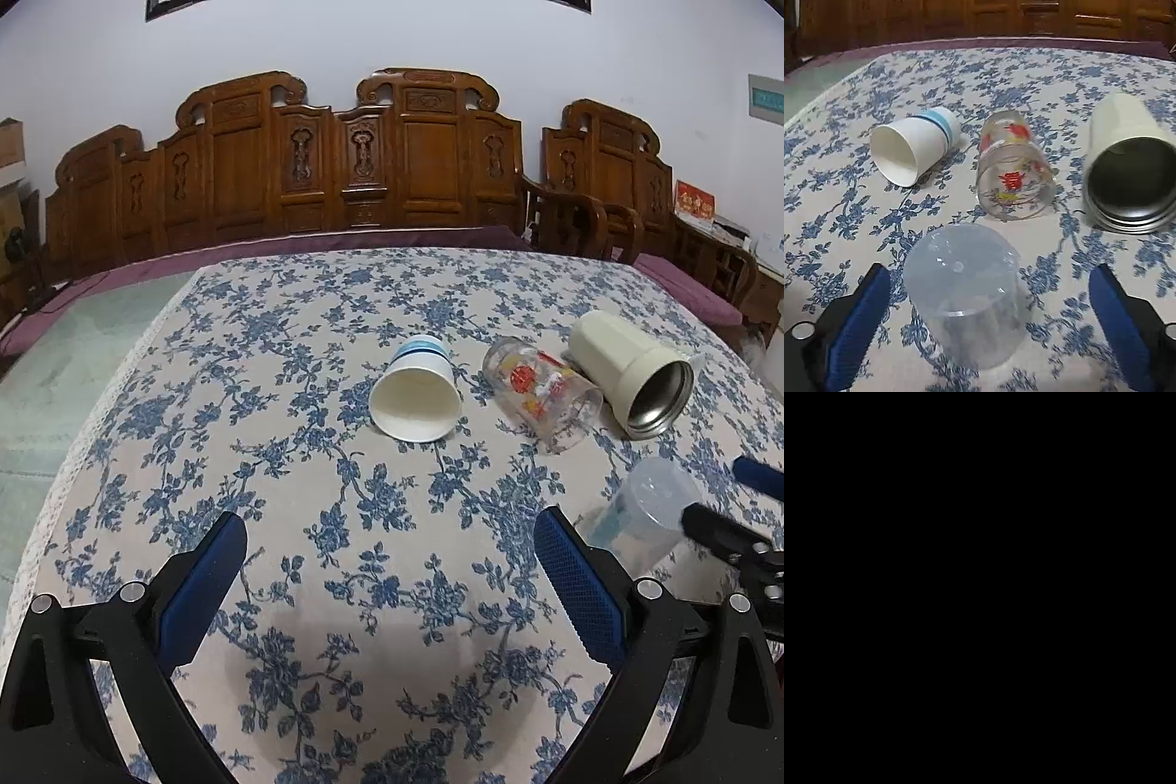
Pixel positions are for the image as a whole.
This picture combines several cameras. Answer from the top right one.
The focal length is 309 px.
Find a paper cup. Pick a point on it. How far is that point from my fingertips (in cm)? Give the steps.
Where the fingertips would meet: at (991, 274), depth ≈ 12.9 cm
Paper cup: at (914, 149), depth ≈ 28.2 cm
Ahead = object depth - fingertip depth = 28.2 - 12.9 = 15.3 cm
Right of the fingertips ≈ -7.2 cm
Down from the fingertips ≈ -7.4 cm
Total distance = sqrt(ahead^2 + right^2 + down^2) = sqrt(15.3^2 + (-7.2)^2 + (-7.4)^2) = 18.5 cm
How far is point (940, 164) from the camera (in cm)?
34.3
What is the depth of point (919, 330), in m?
0.20
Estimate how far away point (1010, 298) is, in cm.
13.5
